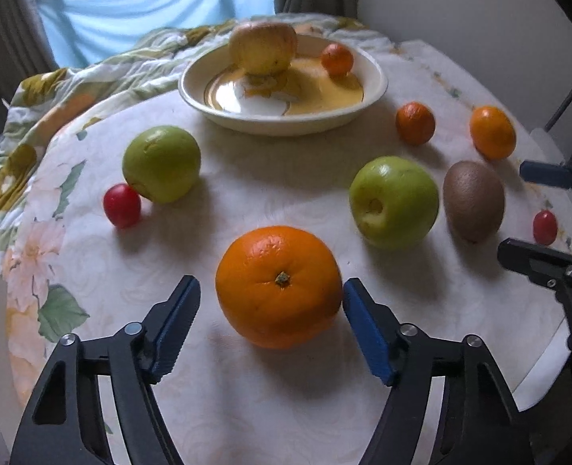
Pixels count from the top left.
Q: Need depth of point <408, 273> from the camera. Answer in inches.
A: 5.4 in.
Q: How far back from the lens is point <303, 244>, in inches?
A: 4.1 in.
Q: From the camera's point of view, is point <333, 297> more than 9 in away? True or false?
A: False.
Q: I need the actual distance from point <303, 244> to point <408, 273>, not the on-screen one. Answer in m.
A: 0.079 m.
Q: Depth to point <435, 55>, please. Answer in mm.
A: 281 mm.
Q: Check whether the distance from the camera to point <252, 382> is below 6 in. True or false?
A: True.
